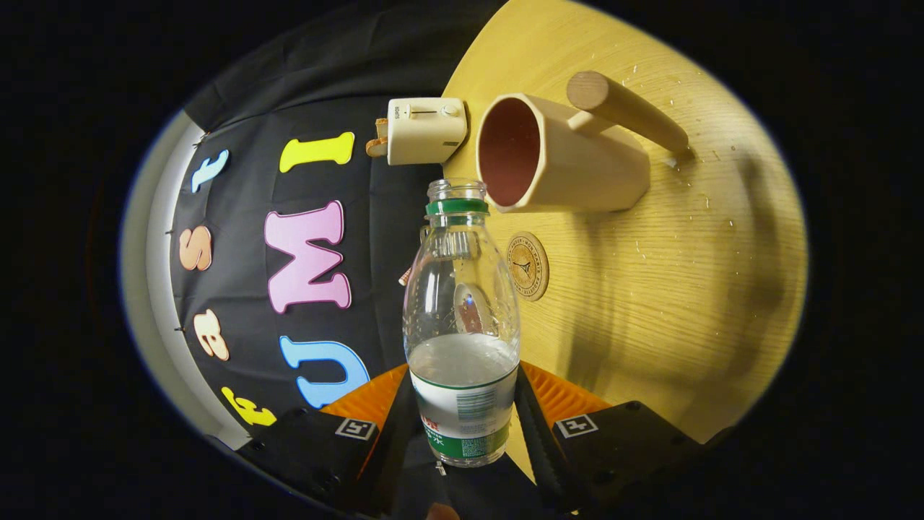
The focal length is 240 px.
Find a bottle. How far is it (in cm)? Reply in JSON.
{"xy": [460, 297], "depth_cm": 10.2}
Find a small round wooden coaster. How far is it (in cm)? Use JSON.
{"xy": [528, 261], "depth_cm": 34.3}
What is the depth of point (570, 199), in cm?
17.0
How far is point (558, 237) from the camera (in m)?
0.297
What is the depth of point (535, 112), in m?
0.116
